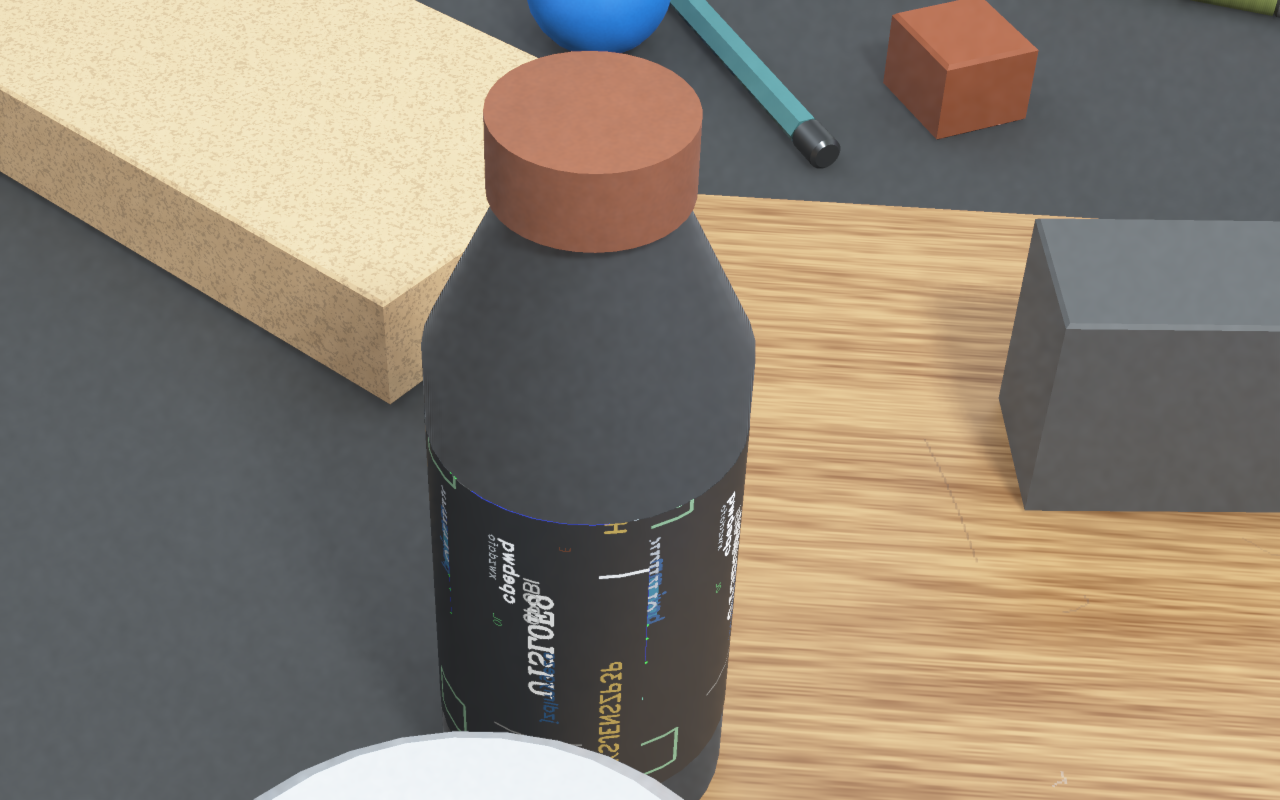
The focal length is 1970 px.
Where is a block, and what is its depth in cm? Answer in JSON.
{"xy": [959, 67], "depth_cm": 49.7}
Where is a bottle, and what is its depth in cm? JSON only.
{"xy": [589, 427], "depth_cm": 27.7}
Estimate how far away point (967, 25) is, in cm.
51.0
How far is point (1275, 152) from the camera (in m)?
0.512
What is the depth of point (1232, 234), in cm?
39.7
